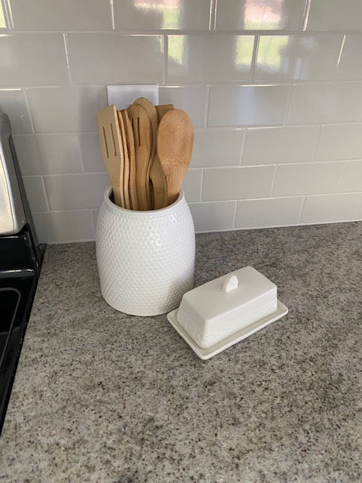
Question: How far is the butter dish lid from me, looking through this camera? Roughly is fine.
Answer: Close to 98 centimetres.

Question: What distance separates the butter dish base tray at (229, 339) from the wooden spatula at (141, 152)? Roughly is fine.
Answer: They're about 33 centimetres apart.

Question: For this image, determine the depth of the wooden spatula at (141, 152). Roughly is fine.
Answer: It's about 97 centimetres away.

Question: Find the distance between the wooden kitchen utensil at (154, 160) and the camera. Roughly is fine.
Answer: Roughly 98 centimetres from the viewpoint.

